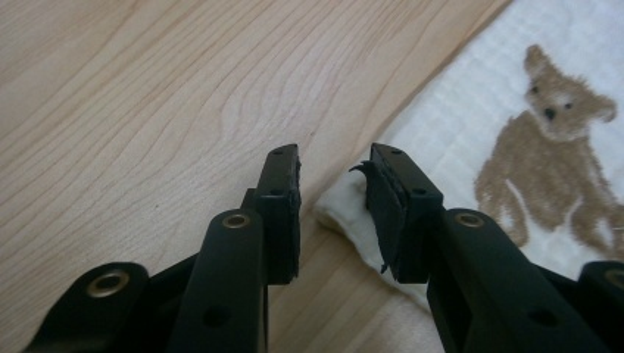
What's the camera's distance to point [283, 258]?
approximately 8.0 cm
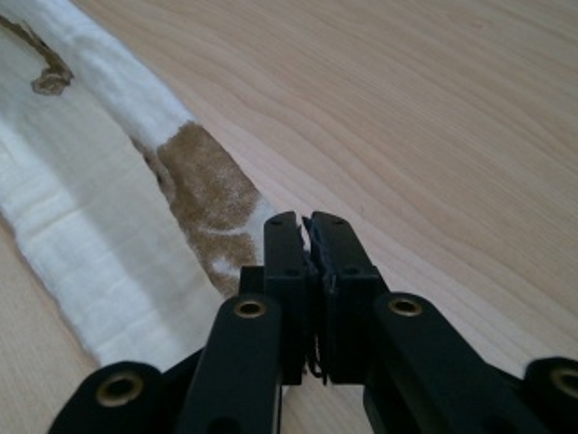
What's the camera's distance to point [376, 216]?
approximately 19.6 cm
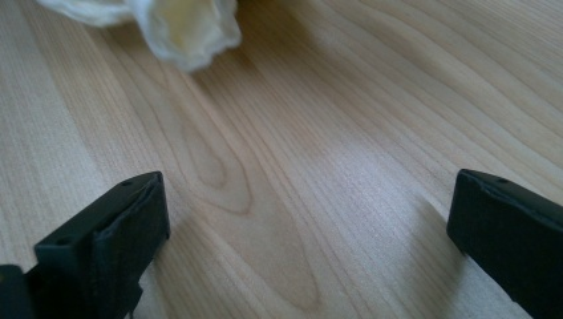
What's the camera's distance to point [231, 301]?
approximately 8.6 cm
